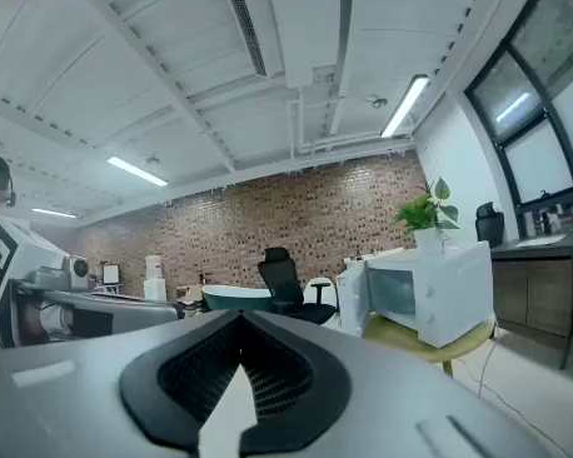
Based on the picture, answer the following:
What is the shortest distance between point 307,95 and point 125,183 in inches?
150.47

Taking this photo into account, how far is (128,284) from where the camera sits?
10.664ft

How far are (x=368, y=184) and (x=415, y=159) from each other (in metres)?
1.189

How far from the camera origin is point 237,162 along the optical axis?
3527 mm

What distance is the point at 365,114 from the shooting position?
276.6 cm

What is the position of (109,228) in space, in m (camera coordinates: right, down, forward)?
(-4.440, 0.005, 3.502)

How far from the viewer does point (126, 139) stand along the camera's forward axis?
78.11 inches

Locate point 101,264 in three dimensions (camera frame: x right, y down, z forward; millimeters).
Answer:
(-4364, 915, 3177)

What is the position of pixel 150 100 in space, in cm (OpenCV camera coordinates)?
(-150.8, -152.6, 157.1)

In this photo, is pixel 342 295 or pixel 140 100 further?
pixel 140 100

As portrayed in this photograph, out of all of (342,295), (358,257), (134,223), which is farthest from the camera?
(134,223)

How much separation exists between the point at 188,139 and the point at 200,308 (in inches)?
108.09

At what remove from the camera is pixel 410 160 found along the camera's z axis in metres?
3.327

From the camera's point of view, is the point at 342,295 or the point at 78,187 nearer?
the point at 342,295

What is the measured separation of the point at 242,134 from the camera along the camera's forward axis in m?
2.742

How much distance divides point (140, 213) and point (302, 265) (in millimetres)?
3714

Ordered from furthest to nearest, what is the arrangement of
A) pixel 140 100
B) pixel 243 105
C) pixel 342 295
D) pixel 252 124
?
pixel 252 124 > pixel 243 105 > pixel 140 100 > pixel 342 295

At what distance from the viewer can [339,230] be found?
10.591 feet

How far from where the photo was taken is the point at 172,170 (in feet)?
10.476

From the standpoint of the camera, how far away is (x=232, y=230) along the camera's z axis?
334.5cm

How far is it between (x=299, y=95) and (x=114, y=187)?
13.319 ft

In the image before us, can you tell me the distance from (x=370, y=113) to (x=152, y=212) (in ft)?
15.316

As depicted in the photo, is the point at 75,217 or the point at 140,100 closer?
the point at 140,100
